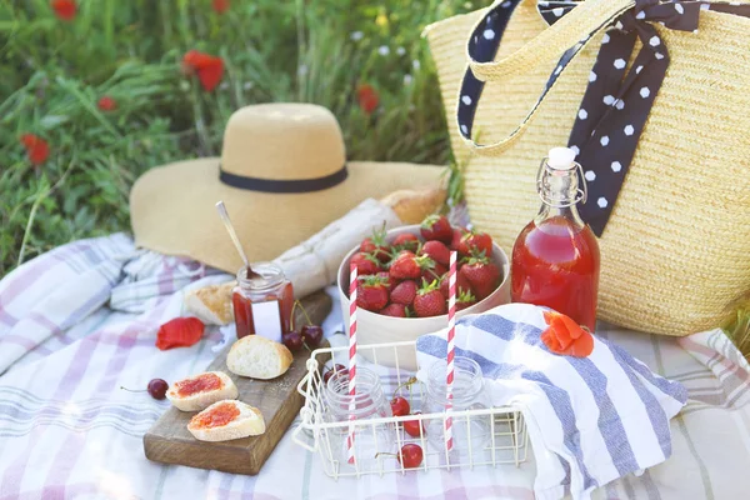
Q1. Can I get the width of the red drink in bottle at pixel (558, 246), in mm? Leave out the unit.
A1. 90

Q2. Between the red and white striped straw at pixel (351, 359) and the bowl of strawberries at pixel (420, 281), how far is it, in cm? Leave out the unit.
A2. 21

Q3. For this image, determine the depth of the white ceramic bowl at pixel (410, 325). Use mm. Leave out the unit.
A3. 1329

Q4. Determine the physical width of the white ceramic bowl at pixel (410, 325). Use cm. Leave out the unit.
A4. 19

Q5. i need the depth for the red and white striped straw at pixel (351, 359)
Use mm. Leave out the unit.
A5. 1187

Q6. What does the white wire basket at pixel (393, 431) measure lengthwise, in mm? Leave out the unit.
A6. 235

